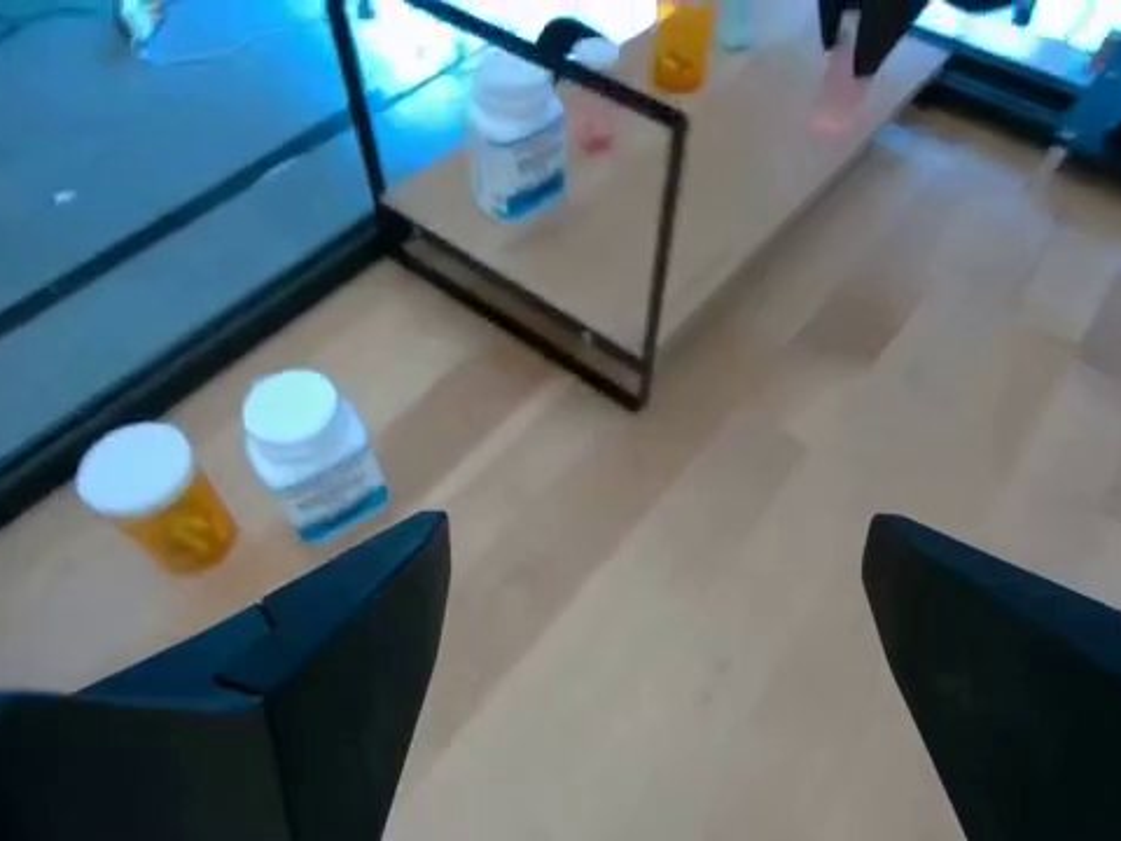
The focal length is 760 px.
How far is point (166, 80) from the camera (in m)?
2.019
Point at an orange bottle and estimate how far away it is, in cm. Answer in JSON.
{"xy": [150, 496], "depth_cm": 30.8}
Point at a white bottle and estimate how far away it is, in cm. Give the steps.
Location: (314, 456)
Endpoints: (261, 480), (361, 420)
Span in the image = √((361 - 261)² + (480 - 420)²) = 117 px
Real span ≈ 4.9 cm
Distance = focal length × real span / span in the image = 760 × 4.9 / 117 = 31.8 cm
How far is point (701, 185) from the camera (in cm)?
47.1
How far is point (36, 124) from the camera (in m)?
1.886
